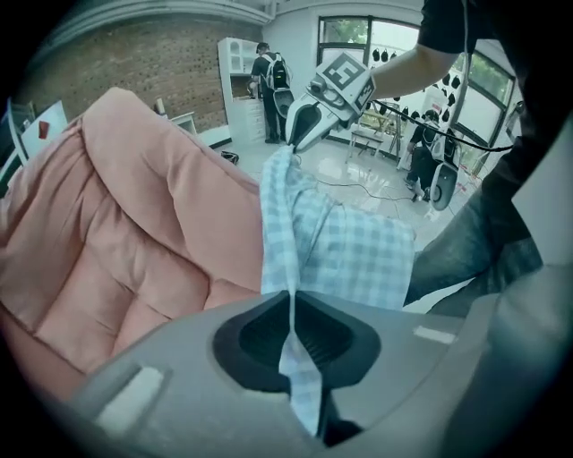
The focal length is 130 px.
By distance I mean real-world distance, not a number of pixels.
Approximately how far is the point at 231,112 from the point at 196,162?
9.077 ft

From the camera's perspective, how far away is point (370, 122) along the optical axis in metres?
1.790

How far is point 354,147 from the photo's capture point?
2069mm

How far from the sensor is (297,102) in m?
0.197

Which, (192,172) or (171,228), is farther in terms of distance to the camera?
(171,228)

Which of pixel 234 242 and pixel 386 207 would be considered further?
pixel 386 207

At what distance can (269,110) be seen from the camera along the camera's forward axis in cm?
191.0

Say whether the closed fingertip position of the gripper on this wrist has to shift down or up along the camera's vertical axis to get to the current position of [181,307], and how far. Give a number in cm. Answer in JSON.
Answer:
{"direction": "down", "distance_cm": 11.1}

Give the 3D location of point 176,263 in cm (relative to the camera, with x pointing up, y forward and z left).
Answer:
(-7.4, 21.2, 21.4)

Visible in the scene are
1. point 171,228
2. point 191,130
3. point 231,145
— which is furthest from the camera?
point 231,145

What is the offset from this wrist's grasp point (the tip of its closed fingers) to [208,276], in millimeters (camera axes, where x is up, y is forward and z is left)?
(-56, 140, 176)

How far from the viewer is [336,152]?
6.148ft

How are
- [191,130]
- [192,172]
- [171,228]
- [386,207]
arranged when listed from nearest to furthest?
[192,172] < [171,228] < [386,207] < [191,130]

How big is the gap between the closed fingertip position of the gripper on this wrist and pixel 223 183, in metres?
0.167

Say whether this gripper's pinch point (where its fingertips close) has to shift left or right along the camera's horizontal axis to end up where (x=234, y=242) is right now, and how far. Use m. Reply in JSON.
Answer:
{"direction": "left", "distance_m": 0.080}

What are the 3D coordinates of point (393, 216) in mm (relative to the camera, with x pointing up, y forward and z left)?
(72, 974, -904)

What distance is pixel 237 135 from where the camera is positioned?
2193mm

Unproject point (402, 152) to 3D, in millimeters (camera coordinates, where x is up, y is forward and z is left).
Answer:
(1162, 1592, -1827)

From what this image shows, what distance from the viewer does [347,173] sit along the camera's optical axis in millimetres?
1426

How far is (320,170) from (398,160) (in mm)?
1483

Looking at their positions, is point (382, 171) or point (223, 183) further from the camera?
point (382, 171)

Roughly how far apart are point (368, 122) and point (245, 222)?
283.8cm

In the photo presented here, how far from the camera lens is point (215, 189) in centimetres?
17.5

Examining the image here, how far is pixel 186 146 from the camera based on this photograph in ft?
0.533

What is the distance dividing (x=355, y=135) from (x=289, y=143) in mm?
1650

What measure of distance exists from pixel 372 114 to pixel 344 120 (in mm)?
2034

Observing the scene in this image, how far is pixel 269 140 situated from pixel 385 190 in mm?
1966
